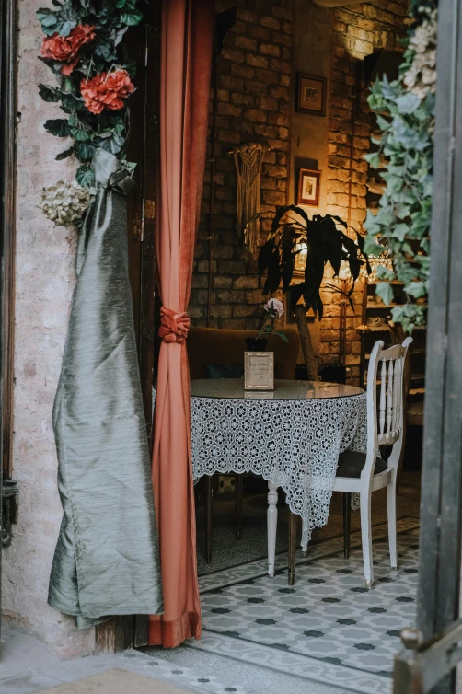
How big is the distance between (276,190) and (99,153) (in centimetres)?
375

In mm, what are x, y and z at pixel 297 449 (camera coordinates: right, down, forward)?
(309, 476, 4502)

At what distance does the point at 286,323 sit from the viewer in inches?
278

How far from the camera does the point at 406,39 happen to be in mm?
2304

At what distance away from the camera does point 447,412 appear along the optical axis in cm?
212

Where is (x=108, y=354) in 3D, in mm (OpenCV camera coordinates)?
(-421, 27, 3324)

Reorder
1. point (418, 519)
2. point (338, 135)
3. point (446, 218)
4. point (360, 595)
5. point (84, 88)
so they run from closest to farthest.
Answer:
point (446, 218) < point (84, 88) < point (360, 595) < point (418, 519) < point (338, 135)

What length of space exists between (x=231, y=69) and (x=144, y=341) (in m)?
3.49

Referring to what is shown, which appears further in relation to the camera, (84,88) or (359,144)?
(359,144)

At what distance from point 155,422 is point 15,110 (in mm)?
1256

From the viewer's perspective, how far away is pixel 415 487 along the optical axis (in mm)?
7070

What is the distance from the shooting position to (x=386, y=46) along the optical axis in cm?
815

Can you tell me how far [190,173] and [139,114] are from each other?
281 mm

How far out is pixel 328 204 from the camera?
7535 millimetres

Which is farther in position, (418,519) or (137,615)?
(418,519)

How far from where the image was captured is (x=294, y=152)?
7128 millimetres

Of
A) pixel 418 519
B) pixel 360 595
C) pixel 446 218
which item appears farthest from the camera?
pixel 418 519

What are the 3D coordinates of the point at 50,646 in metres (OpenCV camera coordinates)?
(-0.64, 1.07, 3.46)

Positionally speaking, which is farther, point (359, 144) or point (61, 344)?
point (359, 144)

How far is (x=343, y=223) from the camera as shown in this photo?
6447 mm

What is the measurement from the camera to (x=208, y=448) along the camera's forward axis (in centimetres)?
461

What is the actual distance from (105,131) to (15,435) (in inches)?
46.3

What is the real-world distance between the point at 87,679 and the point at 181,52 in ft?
7.25
